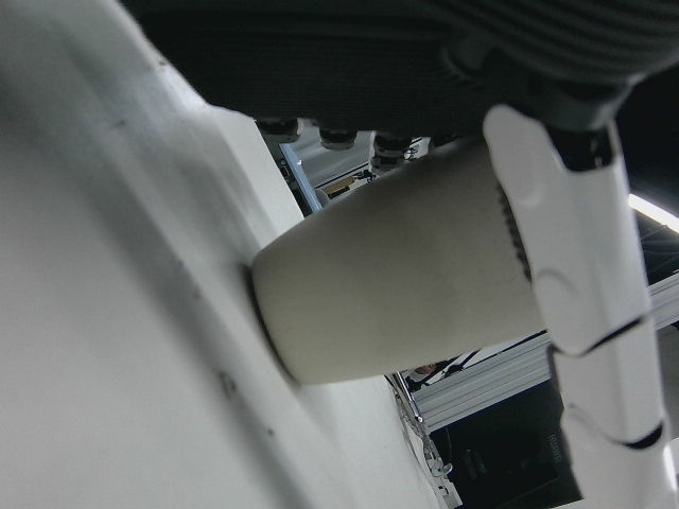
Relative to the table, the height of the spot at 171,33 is 2.8 cm.
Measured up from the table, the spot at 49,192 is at 0.0 cm.
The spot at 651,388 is 7.9 cm above the table.
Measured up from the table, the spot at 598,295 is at 7.3 cm.
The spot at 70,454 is 0.0 cm above the table.
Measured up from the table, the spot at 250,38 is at 4.0 cm.
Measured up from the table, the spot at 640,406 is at 7.6 cm.
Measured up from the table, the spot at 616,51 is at 7.9 cm.
